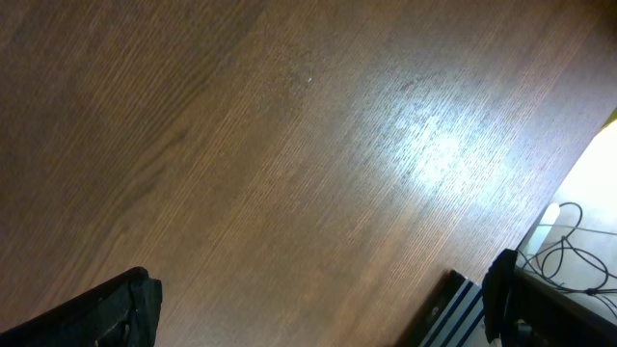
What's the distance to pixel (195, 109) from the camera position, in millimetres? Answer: 261 millimetres.
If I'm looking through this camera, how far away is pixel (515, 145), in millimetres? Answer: 338 millimetres.
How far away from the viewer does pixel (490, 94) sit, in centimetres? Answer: 31.9 centimetres.
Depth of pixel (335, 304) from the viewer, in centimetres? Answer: 32.8 centimetres.
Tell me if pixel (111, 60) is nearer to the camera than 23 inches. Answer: Yes.
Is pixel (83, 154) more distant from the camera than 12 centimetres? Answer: Yes.
